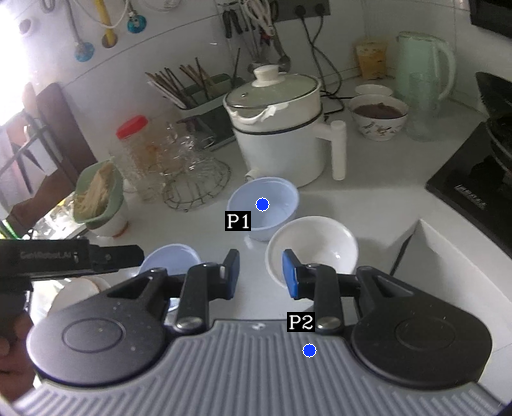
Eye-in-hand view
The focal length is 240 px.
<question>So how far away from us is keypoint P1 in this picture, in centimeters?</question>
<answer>43.3</answer>
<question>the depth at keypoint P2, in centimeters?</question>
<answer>4.5</answer>
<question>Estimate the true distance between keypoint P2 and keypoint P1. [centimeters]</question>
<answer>38.8</answer>
